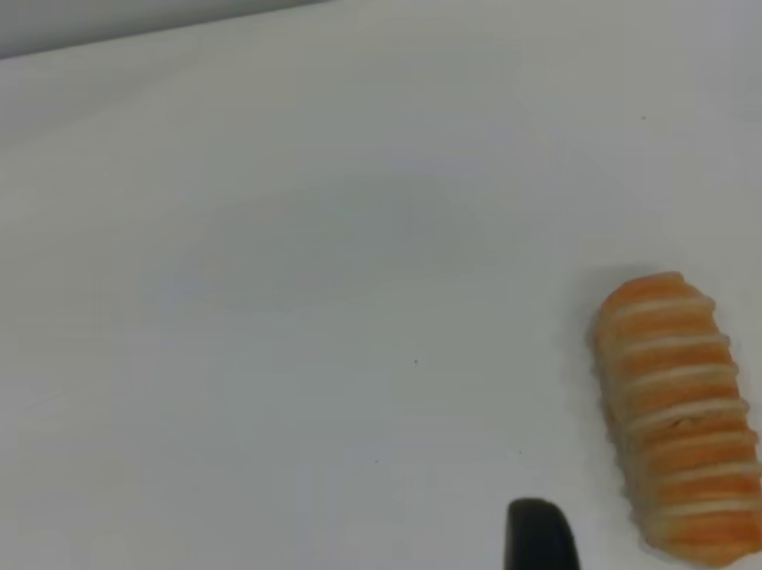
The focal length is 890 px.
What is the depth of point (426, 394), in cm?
48.0
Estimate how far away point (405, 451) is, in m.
0.47
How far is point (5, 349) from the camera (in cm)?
49.7
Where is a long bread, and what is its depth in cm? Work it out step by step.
Location: (680, 417)
Endpoints: (637, 278), (722, 568)
Apparent size = sqrt((722 - 637)^2 + (568 - 278)^2) = 302 px
Physical size ≈ 14.7 cm
Depth = focal length * physical size / apparent size = 890 * 14.7 / 302 = 43.3 cm
